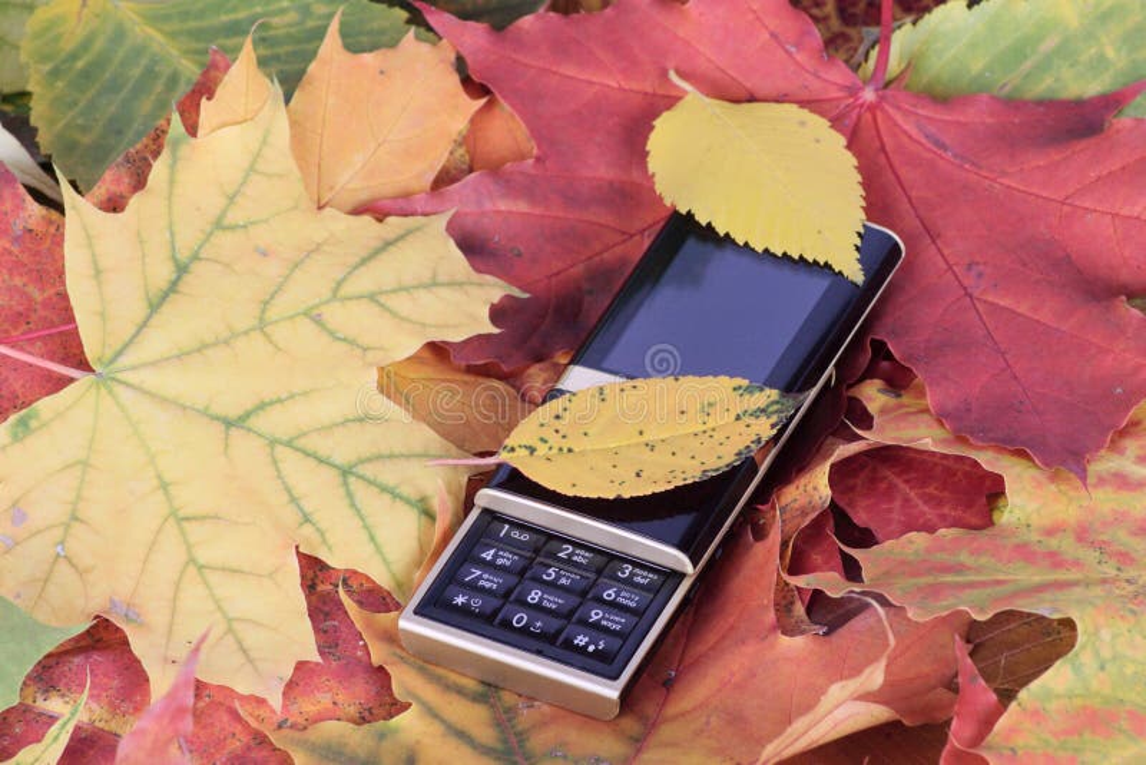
<question>What is the depth value of the phone keypad at x=550, y=593? [millimetres]</question>
<answer>372</answer>
<question>what depth is the number key at x=529, y=622 at
[millimetres]</question>
<answer>367</answer>
<question>How far away from the viewer does the spotted yellow leaf at x=643, y=434 sit? [millimetres]</question>
<answer>373</answer>
<question>Give me the range from the camera to the black display screen at x=716, y=338. [millimetres]</question>
<answer>397</answer>
<question>Can you tell how far the slider mobile phone at x=648, y=549 is from the camera? [millimetres]</question>
<answer>371</answer>
<question>So is point x=330, y=446 further from the camera than 200 mm, would you say? (yes/no)</question>
<answer>Yes</answer>
<question>I'd like the distance from the camera to point x=841, y=15. [millimetres]</question>
<answer>494</answer>
<question>Is distance camera to point x=784, y=96 smaller than 300 mm? (yes/no)</question>
<answer>No</answer>
